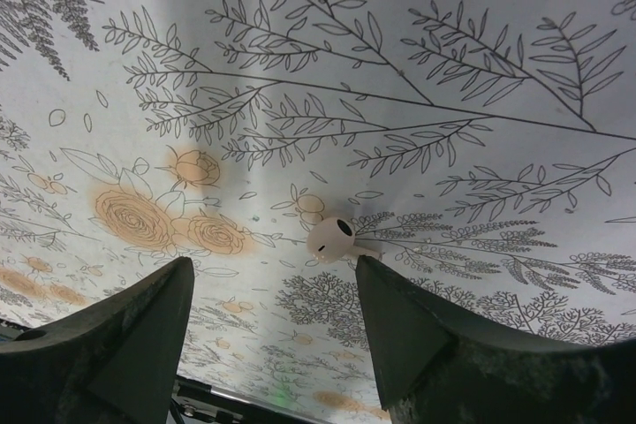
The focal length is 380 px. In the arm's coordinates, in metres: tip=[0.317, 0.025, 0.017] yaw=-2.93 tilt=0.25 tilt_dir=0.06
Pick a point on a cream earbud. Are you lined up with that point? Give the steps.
Cream earbud: pixel (331, 238)
Spot straight below the gripper: (283, 233)
Error right in the picture ≈ 0.021 m
Error up in the picture ≈ 0.011 m
Picture right, in the arm's axes = (cos(yaw), sin(yaw)) = (cos(-2.93), sin(-2.93)) = (-0.978, -0.210)
Picture up, in the arm's axes = (-sin(yaw), cos(yaw)) = (0.210, -0.978)
Move = error right × picture right + error up × picture up = 0.021 × (-0.978, -0.210) + 0.011 × (0.210, -0.978) = (-0.018, -0.015) m
New position = tip + move = (0.317, 0.025) + (-0.018, -0.015) = (0.299, 0.010) m
Distance to move = √((-0.018)² + (-0.015)²) = 0.023 m
Lined up (within 0.02 m)? 0.023 ≥ 0.02, so no
